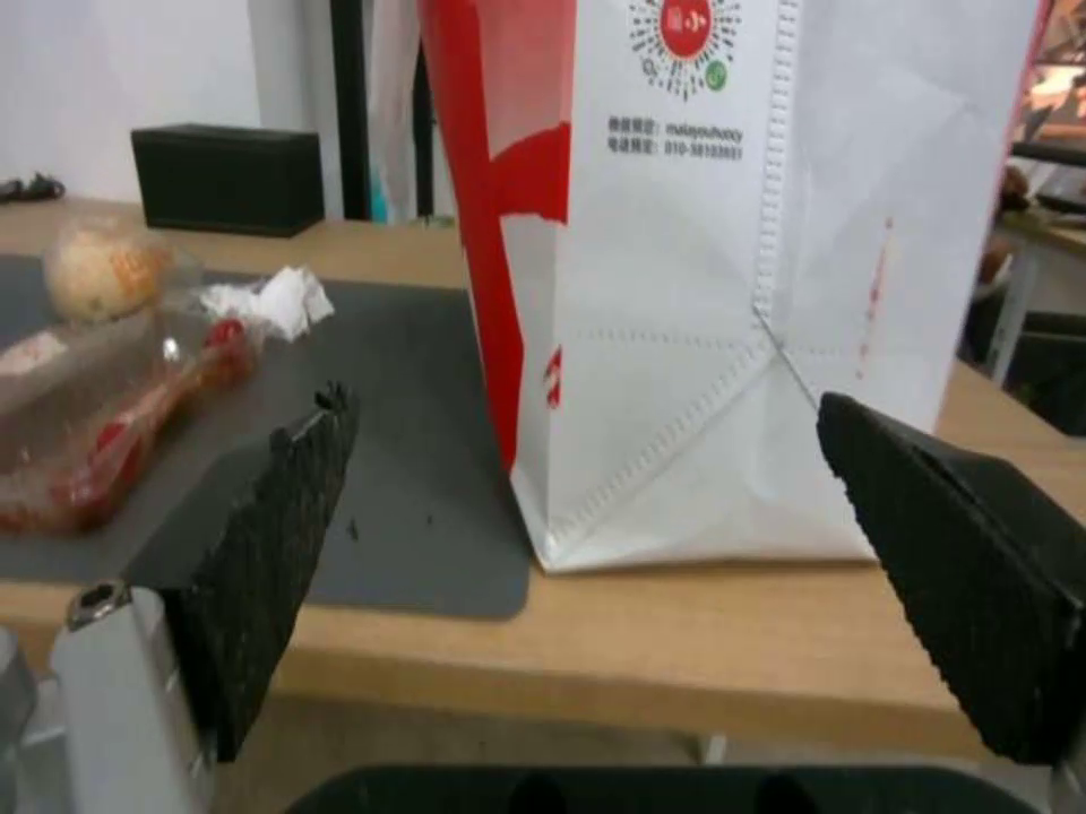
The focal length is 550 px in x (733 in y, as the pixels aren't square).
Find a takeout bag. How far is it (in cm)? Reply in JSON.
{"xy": [725, 199], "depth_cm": 24.4}
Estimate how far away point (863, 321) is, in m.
0.26
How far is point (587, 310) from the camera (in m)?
0.25
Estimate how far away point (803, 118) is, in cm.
23.9
